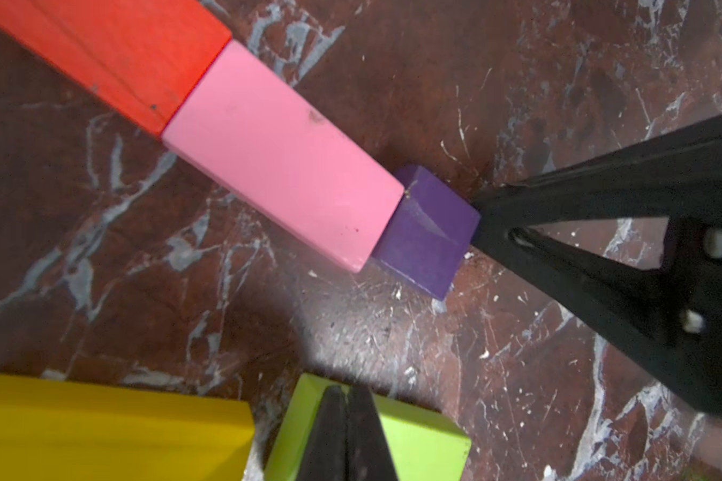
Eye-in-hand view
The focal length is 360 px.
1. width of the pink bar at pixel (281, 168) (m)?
It measures about 0.029 meters.
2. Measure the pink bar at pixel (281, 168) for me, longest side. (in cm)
Best guess, 6.0 centimeters.
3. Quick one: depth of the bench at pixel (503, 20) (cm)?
Around 14.3 centimeters.
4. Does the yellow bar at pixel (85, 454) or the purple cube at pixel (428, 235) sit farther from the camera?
The purple cube.
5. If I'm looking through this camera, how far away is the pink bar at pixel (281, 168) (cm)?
Approximately 9.2 centimeters.
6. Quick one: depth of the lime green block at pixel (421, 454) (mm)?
It's about 111 millimeters away.
